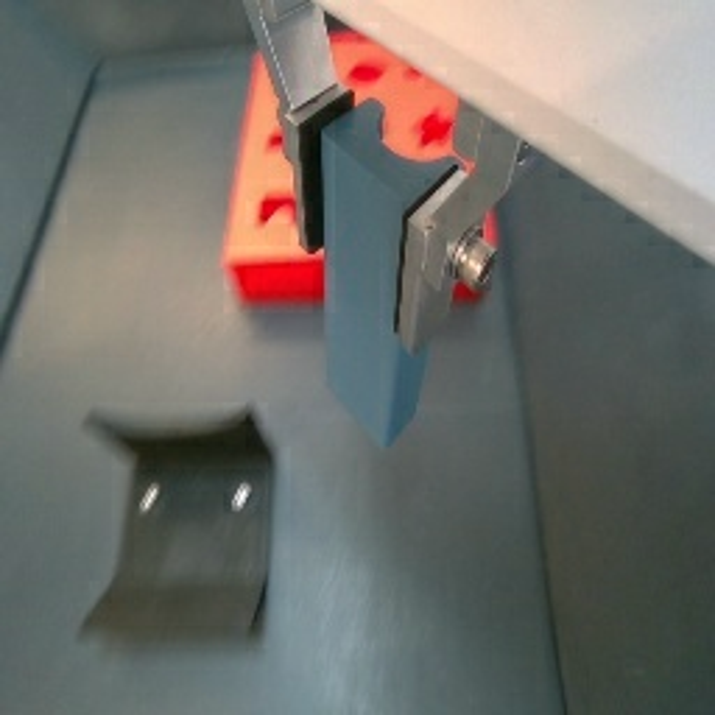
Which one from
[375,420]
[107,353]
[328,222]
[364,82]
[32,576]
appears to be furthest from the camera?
[364,82]

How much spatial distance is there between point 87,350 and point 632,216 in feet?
1.562

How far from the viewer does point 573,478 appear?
307 mm

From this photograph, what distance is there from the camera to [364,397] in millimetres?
180

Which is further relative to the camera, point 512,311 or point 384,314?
point 512,311

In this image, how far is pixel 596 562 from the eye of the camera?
0.927ft

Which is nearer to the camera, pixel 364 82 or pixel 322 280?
pixel 322 280

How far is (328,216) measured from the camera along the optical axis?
142mm

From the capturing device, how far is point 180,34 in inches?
21.88

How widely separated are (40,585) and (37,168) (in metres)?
0.350

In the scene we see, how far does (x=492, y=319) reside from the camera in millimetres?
392

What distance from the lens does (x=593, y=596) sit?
279 mm

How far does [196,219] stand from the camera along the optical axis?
0.466 meters

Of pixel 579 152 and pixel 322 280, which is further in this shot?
pixel 322 280

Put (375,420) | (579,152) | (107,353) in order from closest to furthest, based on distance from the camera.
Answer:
(579,152) → (375,420) → (107,353)

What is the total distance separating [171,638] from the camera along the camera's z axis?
1.050 feet

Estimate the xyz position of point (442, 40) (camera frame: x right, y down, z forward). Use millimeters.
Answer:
(17, -42, 77)

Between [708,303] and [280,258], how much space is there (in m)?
0.302

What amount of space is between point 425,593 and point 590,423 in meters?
0.149

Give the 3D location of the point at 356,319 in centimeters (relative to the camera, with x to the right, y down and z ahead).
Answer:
(0.2, -1.0, 15.7)

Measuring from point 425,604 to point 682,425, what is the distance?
18.7 centimetres

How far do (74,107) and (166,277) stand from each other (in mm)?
256

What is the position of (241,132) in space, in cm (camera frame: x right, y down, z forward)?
(-12.6, -19.8, 50.9)
